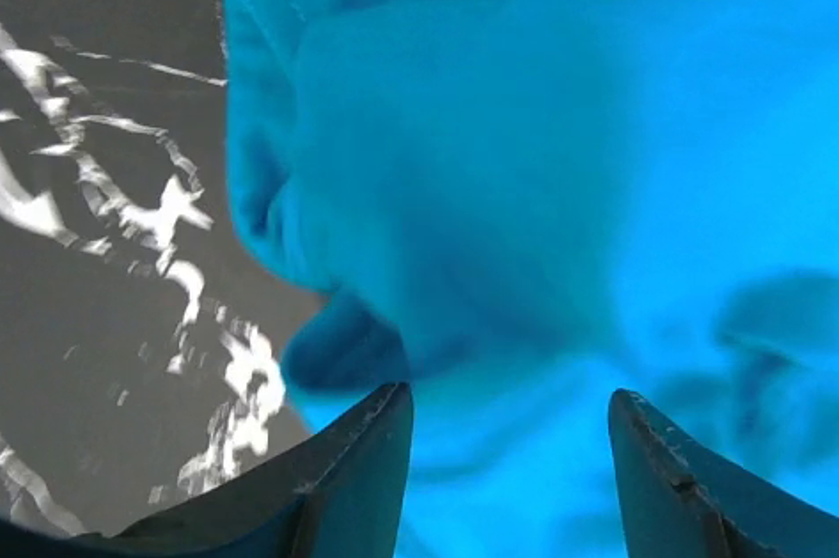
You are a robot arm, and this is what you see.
Could you estimate how far the teal cloth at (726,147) is from the camera? Give it in centimeters.
15.9 cm.
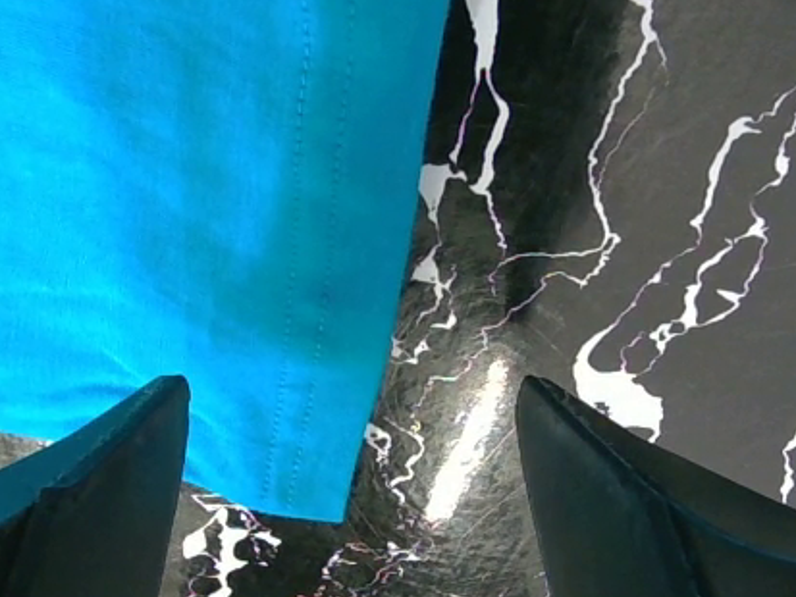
Could you estimate how far the teal cloth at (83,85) is from the camera? Give it in centimeters.
12.6 cm.
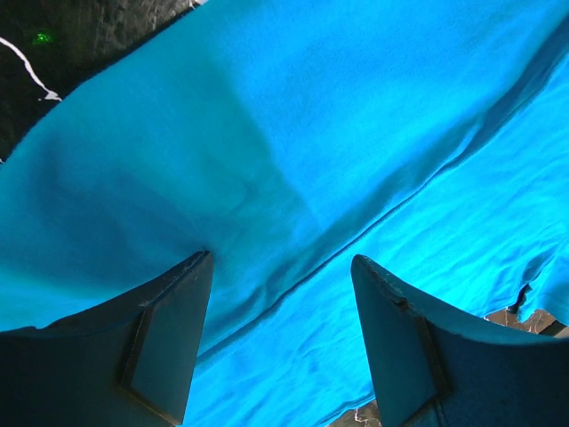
Could you estimate how far the cloth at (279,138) is from the camera? Give it in centimeters.
13.9 cm.
